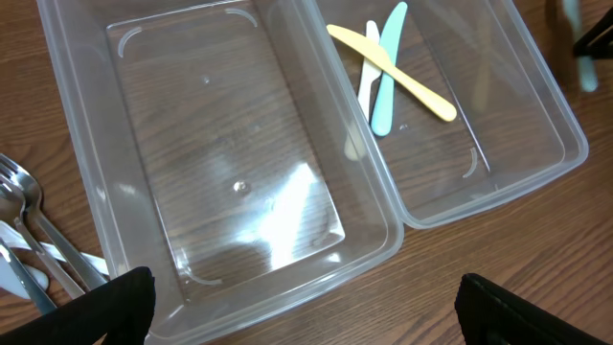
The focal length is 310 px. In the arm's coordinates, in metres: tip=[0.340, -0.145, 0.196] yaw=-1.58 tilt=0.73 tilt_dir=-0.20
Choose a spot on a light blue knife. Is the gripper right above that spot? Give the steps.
Light blue knife: at (393, 29)
Spot straight below the gripper: (271, 263)
Gap right in the picture ≈ 0.132 m
Gap up in the picture ≈ 0.266 m
Picture right, in the arm's axes = (cos(yaw), sin(yaw)) = (cos(-1.58), sin(-1.58)) = (-0.009, -1.000)
Picture up, in the arm's axes = (-sin(yaw), cos(yaw)) = (1.000, -0.009)
Move = gap right * picture right + gap up * picture up = 0.132 * (-0.009, -1.000) + 0.266 * (1.000, -0.009) = (0.265, -0.134) m
New position = tip + move = (0.340, -0.145) + (0.265, -0.134) = (0.605, -0.279) m
Length of the move = sqrt(0.265^2 + (-0.134)^2) = 0.297 m
Lined up (within 0.02 m)? 0.297 >= 0.02, so no
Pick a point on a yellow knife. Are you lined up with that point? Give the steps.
Yellow knife: at (374, 52)
Spot straight below the gripper: (271, 263)
Gap right in the picture ≈ 0.106 m
Gap up in the picture ≈ 0.232 m
Picture right, in the arm's axes = (cos(yaw), sin(yaw)) = (cos(-1.58), sin(-1.58)) = (-0.009, -1.000)
Picture up, in the arm's axes = (-sin(yaw), cos(yaw)) = (1.000, -0.009)
Move = gap right * picture right + gap up * picture up = 0.106 * (-0.009, -1.000) + 0.232 * (1.000, -0.009) = (0.231, -0.108) m
New position = tip + move = (0.340, -0.145) + (0.231, -0.108) = (0.571, -0.253) m
Length of the move = sqrt(0.231^2 + (-0.108)^2) = 0.255 m
Lined up (within 0.02 m)? 0.255 >= 0.02, so no
